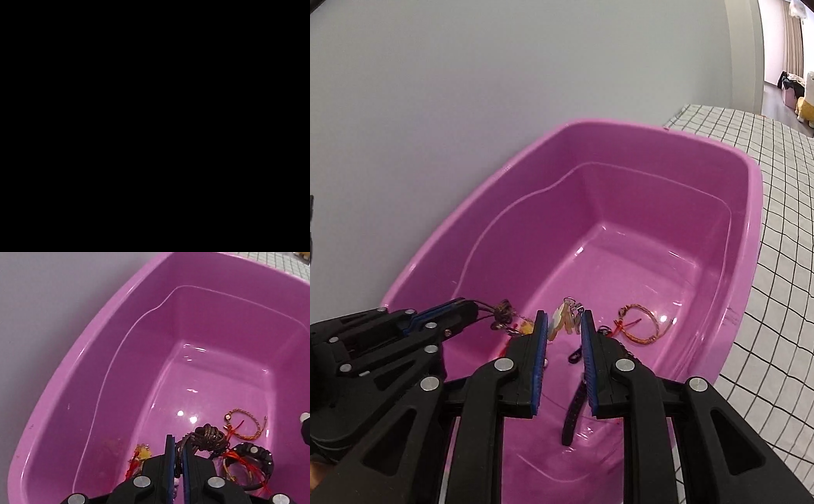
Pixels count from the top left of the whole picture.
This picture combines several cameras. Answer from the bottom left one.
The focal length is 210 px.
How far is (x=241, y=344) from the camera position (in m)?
0.333

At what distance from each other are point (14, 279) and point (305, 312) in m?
0.337

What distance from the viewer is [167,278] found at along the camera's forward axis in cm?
24.6

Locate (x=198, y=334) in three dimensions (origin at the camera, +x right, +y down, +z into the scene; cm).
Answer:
(7.5, -7.7, 35.4)

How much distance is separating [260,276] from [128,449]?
0.980 ft

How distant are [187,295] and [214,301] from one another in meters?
0.041

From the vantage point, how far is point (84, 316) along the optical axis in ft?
0.657

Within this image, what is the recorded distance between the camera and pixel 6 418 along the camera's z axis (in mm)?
140

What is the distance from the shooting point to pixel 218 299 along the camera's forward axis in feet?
0.945

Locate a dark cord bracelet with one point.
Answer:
[207,437]

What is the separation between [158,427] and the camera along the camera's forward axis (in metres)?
0.295

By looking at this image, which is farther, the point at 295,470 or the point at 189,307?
the point at 189,307

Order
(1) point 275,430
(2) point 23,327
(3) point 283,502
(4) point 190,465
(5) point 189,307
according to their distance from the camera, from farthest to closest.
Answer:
(5) point 189,307 → (1) point 275,430 → (2) point 23,327 → (4) point 190,465 → (3) point 283,502

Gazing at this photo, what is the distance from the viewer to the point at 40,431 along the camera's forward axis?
110 millimetres

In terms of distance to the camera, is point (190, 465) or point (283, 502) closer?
point (283, 502)

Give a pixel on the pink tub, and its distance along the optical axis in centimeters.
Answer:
(68, 378), 13.0 centimeters

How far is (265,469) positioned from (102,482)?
0.640 ft

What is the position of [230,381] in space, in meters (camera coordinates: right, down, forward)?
(0.126, 0.006, 0.333)

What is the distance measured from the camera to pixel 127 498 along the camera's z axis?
6.5 cm
